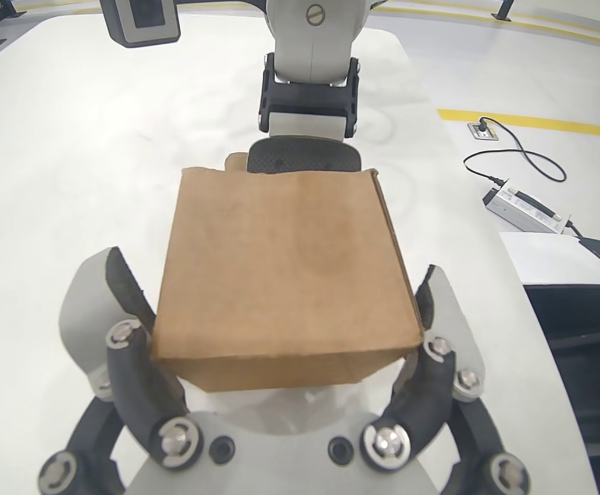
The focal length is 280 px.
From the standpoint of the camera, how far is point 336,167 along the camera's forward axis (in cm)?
13.9

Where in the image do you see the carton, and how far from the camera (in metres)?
(285,269), 0.097 metres

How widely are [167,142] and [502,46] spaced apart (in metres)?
2.772

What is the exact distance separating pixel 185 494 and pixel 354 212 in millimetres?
100

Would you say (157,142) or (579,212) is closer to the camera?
(157,142)

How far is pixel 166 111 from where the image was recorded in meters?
0.279

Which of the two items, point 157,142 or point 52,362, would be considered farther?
point 157,142

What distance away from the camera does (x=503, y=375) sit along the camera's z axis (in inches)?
6.35

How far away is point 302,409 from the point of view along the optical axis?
141 millimetres

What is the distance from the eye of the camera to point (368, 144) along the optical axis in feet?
0.910

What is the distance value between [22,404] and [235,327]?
0.142 metres

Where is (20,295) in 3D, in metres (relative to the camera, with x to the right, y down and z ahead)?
(-0.175, 0.030, 0.156)

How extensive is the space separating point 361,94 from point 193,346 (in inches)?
13.49

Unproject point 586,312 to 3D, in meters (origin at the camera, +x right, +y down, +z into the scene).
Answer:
(0.528, 0.118, 0.495)

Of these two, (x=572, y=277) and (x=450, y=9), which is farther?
(x=450, y=9)

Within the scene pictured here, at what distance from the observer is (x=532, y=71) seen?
5.921ft

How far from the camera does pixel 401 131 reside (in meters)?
0.295

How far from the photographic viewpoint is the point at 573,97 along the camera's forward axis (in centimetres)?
165.6
